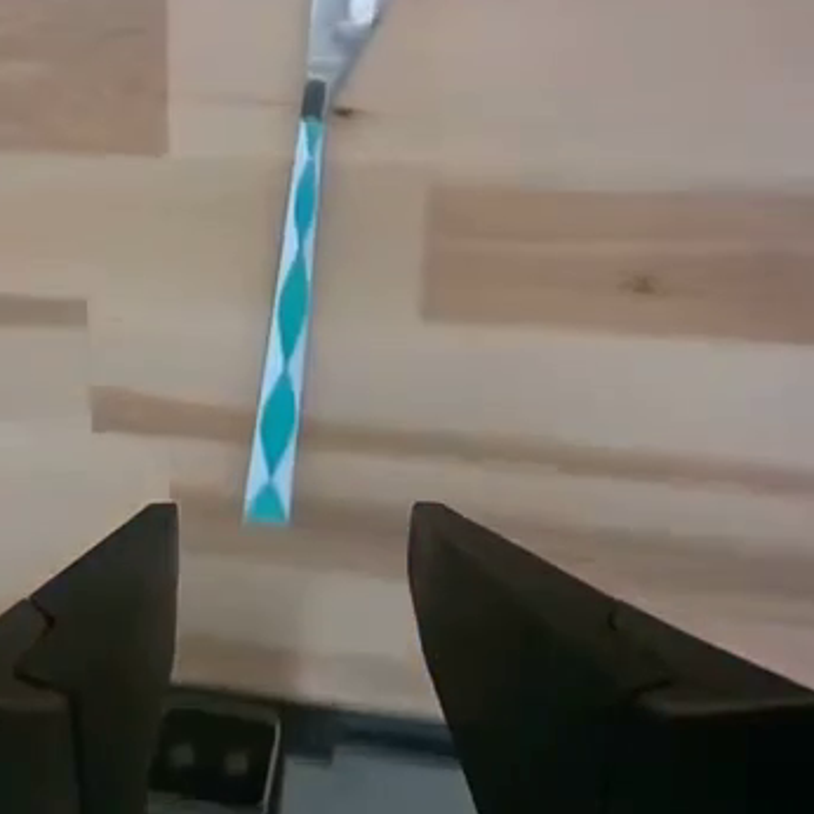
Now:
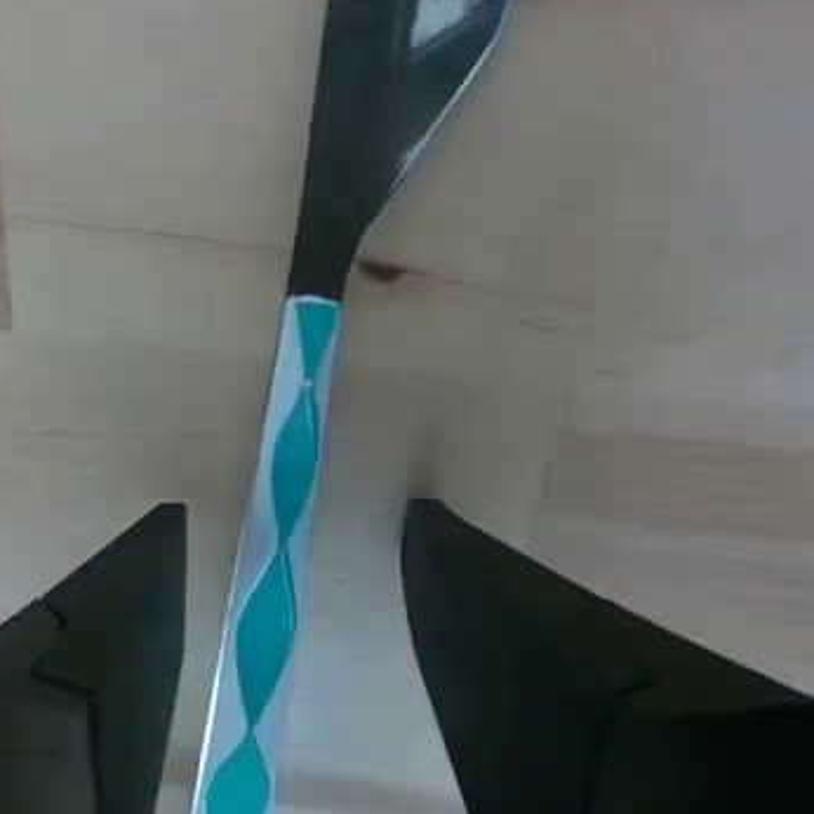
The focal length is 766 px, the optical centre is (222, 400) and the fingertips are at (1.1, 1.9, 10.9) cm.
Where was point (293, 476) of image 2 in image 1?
[305, 203]
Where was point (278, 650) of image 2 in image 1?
[299, 317]
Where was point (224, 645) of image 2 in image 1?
[273, 320]
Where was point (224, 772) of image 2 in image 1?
[273, 393]
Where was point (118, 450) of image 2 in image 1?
[218, 222]
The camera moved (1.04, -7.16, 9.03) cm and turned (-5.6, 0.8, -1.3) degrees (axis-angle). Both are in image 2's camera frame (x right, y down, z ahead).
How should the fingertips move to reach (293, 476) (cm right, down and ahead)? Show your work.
Same point in image 1: (305, 203)
Lens distortion: small
Corrected for the turn = (305, 203) rotated by (5.6, -0.8, 1.3) degrees = (302, 123)
Parallax in y = 123 - 476 = -353 px
Pixels from centre = 123 - 400 = -277 px
Depth = (focal length * move down - pixels from centre * move ahead) / parallax = (766 * (-7.16) - (-277) * 9.03) / (-353) = (-5484.56 - (-2501.31)) / (-353) = -2983.25 / (-353) = 8.5 cm
Right of the camera = (x - centre x) * depth / focal length = (293 - 222) * 8.5 / 766 = 0.8 cm
Down from the camera = (y - centre y) * depth / focal length = (476 - 400) * 8.5 / 766 = 0.8 cm
Offset = (right, down, depth) - fingertips = (0.8, 0.8, 8.5) - (1.1, 1.9, 10.9) = (-0.3, -1.1, -2.4) cm
If I closed now, would that point be between the fingertips? no
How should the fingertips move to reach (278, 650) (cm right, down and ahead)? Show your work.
Same point in image 1: (299, 317)
Lens distortion: small
Corrected for the turn = (299, 317) rotated by (5.6, -0.8, 1.3) degrees = (292, 242)
Parallax in y = 242 - 650 = -408 px
Pixels from centre = 242 - 400 = -158 px
Depth = (focal length * move down - pixels from centre * move ahead) / parallax = (766 * (-7.16) - (-158) * 9.03) / (-408) = (-5484.56 - (-1426.74)) / (-408) = -4057.82 / (-408) = 9.9 cm
Right of the camera = (x - centre x) * depth / focal length = (278 - 222) * 9.9 / 766 = 0.7 cm
Down from the camera = (y - centre y) * depth / focal length = (650 - 400) * 9.9 / 766 = 3.2 cm
Offset = (right, down, depth) - fingertips = (0.7, 3.2, 9.9) - (1.1, 1.9, 10.9) = (-0.4, 1.3, -1.0) cm
If I closed now, would that point be between the fingertips? yes
